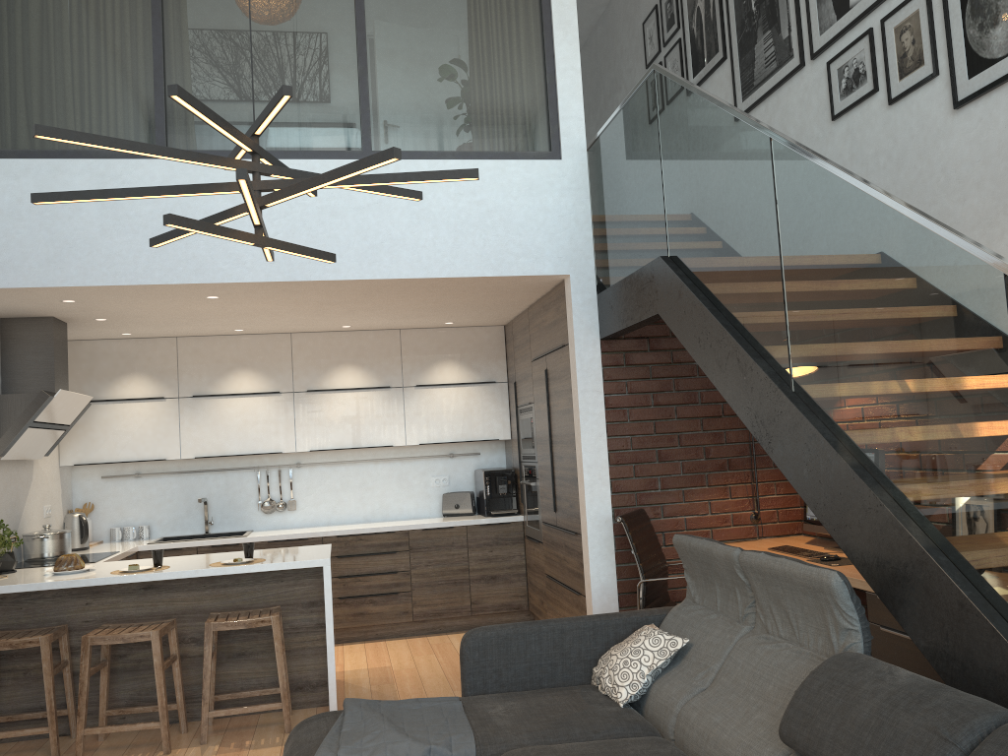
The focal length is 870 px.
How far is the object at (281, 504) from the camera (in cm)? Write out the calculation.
Opposite edges: (277, 469), (278, 511)
True size ~ 33.9 cm
Apparent size = sqrt((278 - 277)**2 + (511 - 469)**2) = 42 px
Depth = focal length * true size / apparent size = 870 * 33.9 / 42 = 702.2 cm
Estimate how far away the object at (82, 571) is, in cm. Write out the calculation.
Opposite edges: (44, 572), (93, 571)
True size ~ 27.7 cm
Apparent size = sqrt((93 - 44)**2 + (572 - 571)**2) = 49 px
Depth = focal length * true size / apparent size = 870 * 27.7 / 49 = 491.8 cm
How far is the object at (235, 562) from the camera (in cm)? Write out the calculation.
Opposite edges: (220, 562), (254, 560)
True size ~ 18.6 cm
Apparent size = sqrt((254 - 220)**2 + (562 - 560)**2) = 34 px
Depth = focal length * true size / apparent size = 870 * 18.6 / 34 = 475.9 cm
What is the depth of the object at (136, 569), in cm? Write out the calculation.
Opposite edges: (119, 569), (152, 569)
True size ~ 18.0 cm
Apparent size = 152 - 119 = 33 px
Depth = focal length * true size / apparent size = 870 * 18.0 / 33 = 474.5 cm
